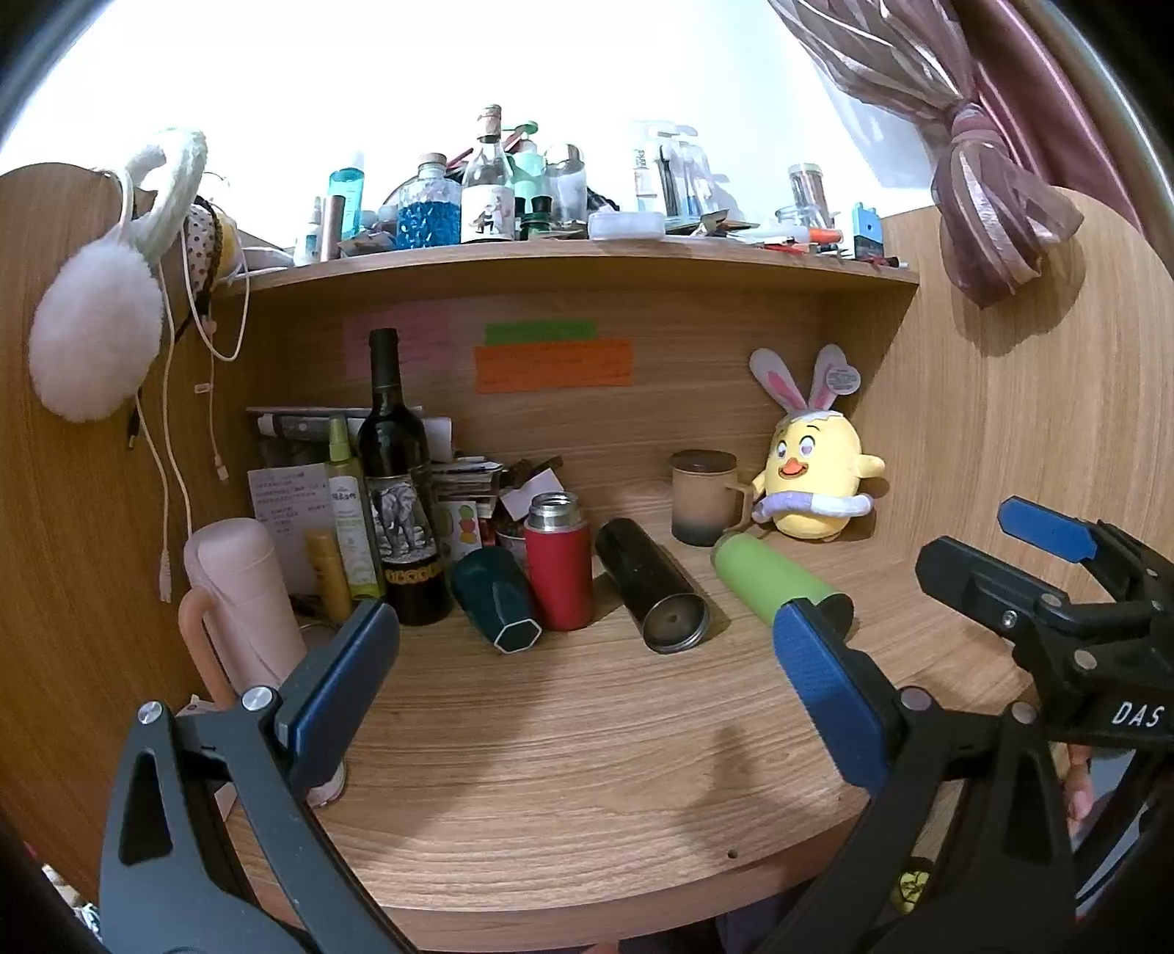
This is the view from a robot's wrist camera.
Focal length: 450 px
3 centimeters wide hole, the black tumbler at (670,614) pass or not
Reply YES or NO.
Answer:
NO
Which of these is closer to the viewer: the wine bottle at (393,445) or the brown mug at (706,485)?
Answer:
The wine bottle
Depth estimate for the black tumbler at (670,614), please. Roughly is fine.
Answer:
37 centimeters
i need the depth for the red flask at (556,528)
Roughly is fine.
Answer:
39 centimeters
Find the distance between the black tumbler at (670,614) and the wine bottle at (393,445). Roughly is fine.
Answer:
29 centimeters
